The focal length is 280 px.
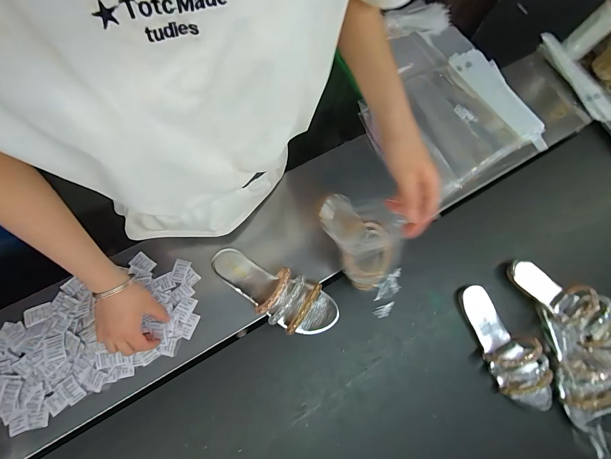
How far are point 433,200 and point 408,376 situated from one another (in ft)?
1.27

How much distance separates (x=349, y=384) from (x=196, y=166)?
46.6cm

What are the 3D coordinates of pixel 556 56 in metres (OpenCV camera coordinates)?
(0.665, -0.458, 0.754)

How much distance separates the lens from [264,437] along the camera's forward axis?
49.1 centimetres

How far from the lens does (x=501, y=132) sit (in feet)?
2.24

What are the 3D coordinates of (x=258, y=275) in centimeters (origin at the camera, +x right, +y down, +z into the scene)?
(-8.7, 8.4, 52.6)

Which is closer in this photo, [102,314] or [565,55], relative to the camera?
[102,314]

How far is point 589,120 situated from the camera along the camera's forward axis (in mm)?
732

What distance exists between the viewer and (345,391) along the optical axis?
524mm

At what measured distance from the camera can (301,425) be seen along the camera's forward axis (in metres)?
0.50

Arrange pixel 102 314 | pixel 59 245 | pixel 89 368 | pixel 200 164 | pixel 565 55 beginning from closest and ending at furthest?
pixel 200 164, pixel 59 245, pixel 102 314, pixel 89 368, pixel 565 55

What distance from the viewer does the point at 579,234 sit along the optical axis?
0.70 metres

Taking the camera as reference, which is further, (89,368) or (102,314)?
(89,368)

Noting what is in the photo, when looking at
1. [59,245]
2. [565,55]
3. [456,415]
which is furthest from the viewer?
[565,55]

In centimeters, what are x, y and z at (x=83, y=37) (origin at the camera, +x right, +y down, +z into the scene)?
(-12.2, -10.5, 15.6)

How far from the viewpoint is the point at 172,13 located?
17.2 cm

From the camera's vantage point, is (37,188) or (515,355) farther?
(515,355)

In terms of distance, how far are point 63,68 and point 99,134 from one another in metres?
0.05

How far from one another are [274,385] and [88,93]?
1.670 feet

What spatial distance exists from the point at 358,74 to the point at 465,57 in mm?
589

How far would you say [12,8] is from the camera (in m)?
0.13

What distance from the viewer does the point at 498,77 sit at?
0.71 meters

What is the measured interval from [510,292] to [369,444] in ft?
1.36
